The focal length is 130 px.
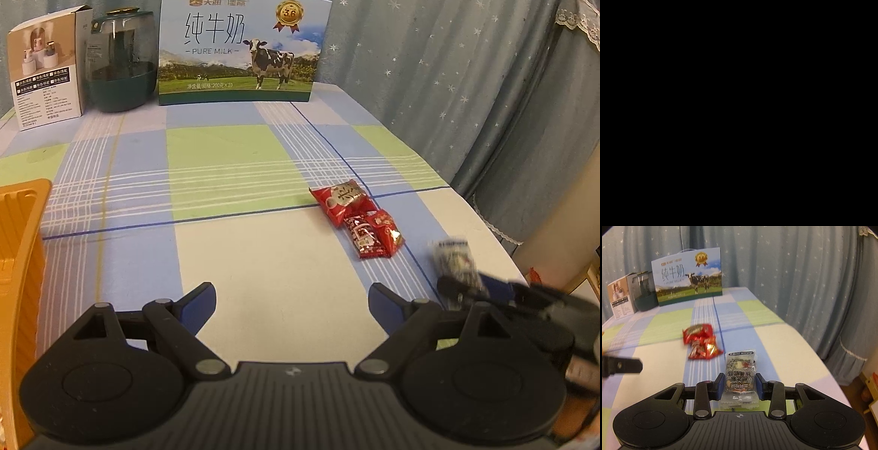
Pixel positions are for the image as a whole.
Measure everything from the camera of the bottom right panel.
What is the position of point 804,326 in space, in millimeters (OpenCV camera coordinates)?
(536, -157, 970)

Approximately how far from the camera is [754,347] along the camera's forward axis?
24.1 centimetres

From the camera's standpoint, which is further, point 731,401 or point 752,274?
point 752,274

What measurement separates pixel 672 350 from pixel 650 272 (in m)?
0.399

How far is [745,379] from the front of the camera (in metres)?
0.135

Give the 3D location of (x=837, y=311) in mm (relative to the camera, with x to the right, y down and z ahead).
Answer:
(858, -297, 868)

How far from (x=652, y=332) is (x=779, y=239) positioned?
0.748 m

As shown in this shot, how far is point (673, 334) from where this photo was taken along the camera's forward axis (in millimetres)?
282

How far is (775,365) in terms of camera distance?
206 millimetres

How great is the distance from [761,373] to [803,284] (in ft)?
2.843

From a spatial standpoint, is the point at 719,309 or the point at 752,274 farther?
the point at 752,274

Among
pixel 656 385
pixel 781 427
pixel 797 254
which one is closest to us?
pixel 781 427

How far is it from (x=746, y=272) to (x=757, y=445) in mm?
726

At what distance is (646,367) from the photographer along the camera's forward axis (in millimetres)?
199

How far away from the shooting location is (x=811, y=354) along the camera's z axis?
223mm

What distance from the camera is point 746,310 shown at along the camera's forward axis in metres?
0.366

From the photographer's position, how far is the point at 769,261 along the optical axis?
0.600 m

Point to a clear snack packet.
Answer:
(740, 372)
